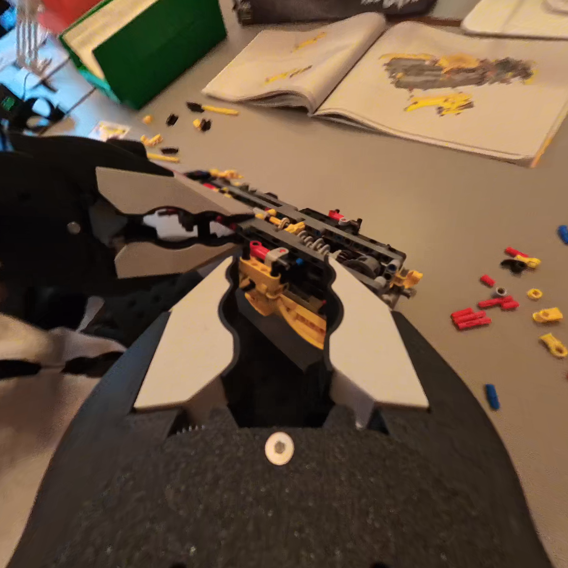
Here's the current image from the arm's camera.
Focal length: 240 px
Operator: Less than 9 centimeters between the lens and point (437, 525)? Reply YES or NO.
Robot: YES
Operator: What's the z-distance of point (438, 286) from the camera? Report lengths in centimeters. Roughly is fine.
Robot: 21 centimeters
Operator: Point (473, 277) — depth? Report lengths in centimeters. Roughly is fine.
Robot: 21 centimeters
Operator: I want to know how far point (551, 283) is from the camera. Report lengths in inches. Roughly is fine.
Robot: 8 inches
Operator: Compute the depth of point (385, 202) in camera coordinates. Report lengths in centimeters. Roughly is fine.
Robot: 26 centimeters
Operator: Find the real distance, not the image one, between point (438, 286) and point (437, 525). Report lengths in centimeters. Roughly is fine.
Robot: 21 centimeters
